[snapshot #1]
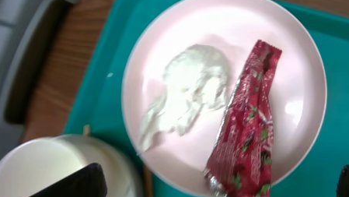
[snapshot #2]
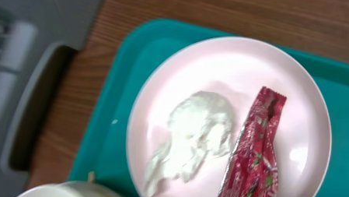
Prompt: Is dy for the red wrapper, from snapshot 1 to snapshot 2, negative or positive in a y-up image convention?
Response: negative

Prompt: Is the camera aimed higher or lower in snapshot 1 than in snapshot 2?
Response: lower

